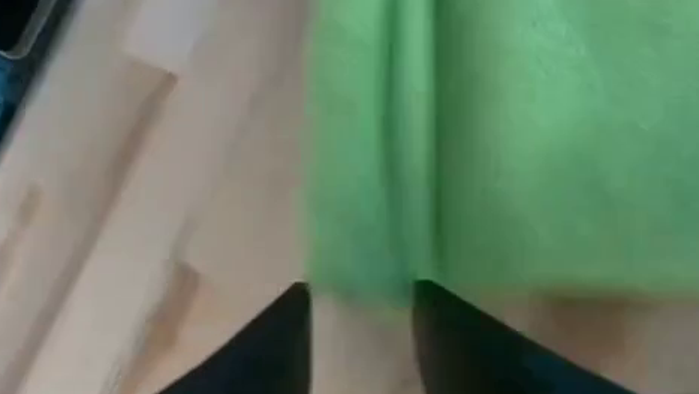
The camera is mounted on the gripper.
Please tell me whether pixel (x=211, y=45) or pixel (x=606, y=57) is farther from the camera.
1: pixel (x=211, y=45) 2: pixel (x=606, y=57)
1
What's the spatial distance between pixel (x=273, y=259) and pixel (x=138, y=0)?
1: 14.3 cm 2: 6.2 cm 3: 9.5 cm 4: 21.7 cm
1
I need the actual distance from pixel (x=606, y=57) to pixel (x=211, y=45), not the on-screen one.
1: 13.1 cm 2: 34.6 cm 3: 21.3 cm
1
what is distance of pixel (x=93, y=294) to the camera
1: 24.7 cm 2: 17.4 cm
2
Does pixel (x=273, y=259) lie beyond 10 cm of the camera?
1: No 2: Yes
2
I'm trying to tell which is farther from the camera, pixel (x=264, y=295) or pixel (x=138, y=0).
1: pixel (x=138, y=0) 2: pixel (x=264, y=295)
1
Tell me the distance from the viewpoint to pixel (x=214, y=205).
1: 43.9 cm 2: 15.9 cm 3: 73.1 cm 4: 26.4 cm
2
